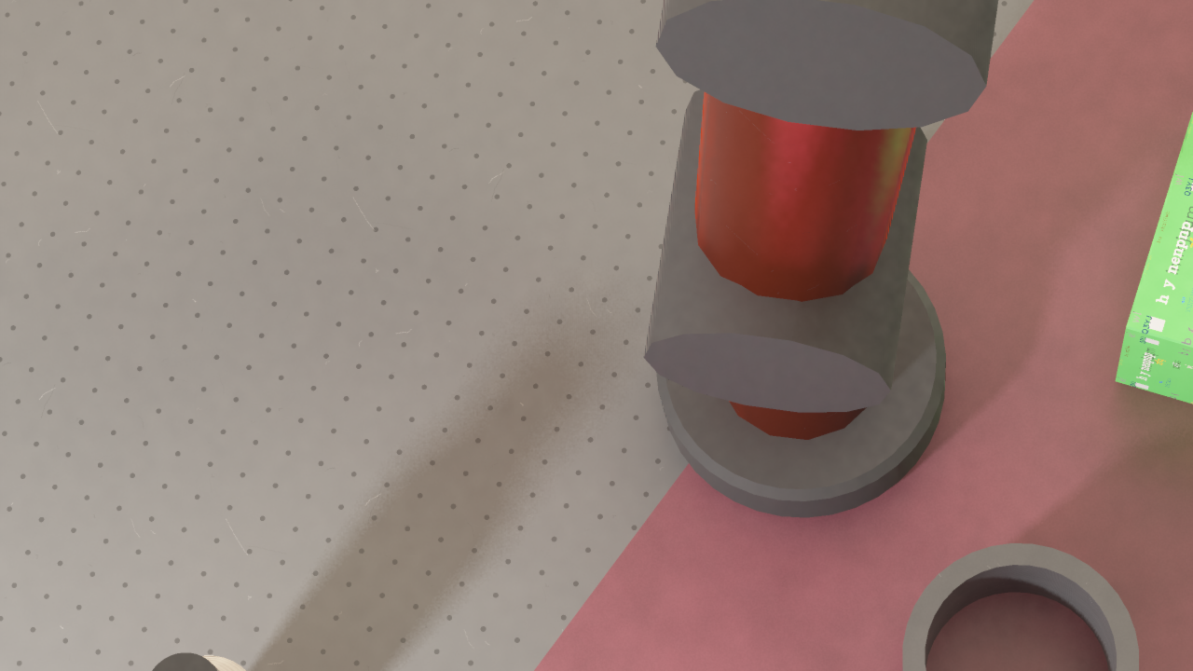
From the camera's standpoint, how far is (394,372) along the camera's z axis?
53.83 inches

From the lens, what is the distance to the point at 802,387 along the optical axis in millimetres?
1177

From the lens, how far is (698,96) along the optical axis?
1180 mm

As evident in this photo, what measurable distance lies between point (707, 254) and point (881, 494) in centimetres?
22.2

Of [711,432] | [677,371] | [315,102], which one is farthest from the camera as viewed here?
[315,102]

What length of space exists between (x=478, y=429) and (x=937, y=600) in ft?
0.720

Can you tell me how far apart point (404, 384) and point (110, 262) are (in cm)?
14.6

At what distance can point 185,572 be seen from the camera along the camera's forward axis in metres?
1.349

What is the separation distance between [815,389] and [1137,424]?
0.211 meters

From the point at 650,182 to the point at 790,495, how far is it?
168 mm

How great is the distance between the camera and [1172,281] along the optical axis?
1267 mm

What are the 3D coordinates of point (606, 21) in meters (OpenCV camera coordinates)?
(0.004, -0.141, 1.409)

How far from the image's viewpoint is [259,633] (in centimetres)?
133.7

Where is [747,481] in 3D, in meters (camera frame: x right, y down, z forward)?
(0.063, 0.060, 1.301)

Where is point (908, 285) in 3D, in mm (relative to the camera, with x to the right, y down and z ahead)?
(131, -21, 1319)

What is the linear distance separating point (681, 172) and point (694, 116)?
22mm

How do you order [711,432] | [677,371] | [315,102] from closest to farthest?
[677,371] → [711,432] → [315,102]

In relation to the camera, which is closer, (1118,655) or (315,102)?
(1118,655)

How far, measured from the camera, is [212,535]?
1.353 m

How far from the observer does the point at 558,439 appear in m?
1.351

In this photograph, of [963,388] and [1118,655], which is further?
[963,388]

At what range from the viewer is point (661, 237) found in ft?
4.509
